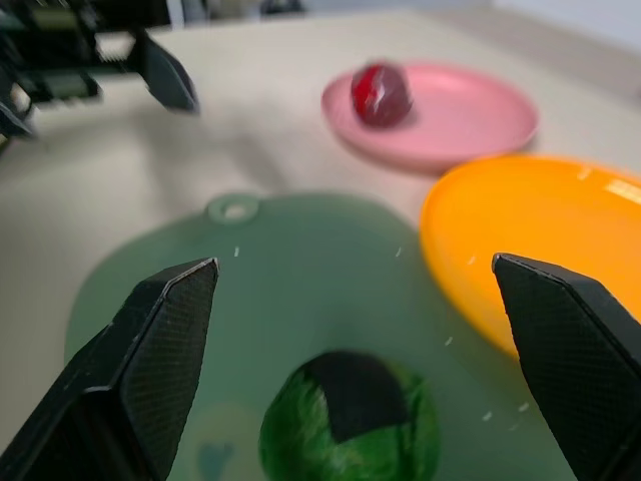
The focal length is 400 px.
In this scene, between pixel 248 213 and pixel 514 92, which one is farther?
pixel 514 92

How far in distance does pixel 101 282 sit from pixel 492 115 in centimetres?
35.4

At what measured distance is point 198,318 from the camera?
8.5 centimetres

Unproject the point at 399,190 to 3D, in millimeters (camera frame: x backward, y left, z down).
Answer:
(-301, -62, -36)

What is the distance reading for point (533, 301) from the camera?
0.083m

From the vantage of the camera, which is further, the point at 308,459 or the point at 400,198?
the point at 400,198

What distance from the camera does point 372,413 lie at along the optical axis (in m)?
0.125

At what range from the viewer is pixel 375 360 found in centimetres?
14.4

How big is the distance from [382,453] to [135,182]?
27.0cm

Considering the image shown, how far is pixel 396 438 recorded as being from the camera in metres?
0.122

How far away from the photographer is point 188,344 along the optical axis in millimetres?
80

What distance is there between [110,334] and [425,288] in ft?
0.623

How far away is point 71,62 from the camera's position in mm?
227

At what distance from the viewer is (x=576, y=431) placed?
0.069 metres

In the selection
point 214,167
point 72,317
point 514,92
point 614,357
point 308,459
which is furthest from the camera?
point 514,92

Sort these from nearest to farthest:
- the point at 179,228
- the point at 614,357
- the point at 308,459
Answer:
the point at 614,357 < the point at 308,459 < the point at 179,228

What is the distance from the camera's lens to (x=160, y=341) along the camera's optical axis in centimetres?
6.7

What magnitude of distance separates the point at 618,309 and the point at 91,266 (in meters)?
0.256

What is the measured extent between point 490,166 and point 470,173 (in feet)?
0.064

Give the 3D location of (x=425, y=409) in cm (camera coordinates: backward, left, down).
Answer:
(-13.3, -3.6, 5.7)

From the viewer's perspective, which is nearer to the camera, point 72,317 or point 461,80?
point 72,317

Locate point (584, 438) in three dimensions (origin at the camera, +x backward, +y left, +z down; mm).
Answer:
(-67, -45, 34)

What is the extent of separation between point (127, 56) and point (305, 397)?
0.232 m
